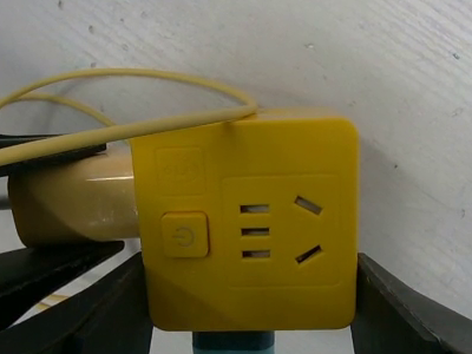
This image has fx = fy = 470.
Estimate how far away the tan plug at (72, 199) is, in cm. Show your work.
Real size ≈ 2.2 cm
Edge pixels: (68, 164), (77, 238)
Apparent size = sqrt((77 - 68)^2 + (238 - 164)^2) = 75 px
Distance from the camera = focal length * real size / apparent size = 470 * 2.2 / 75 = 13.8 cm
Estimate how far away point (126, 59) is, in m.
0.209
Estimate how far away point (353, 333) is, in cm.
14.0
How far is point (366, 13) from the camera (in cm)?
18.2
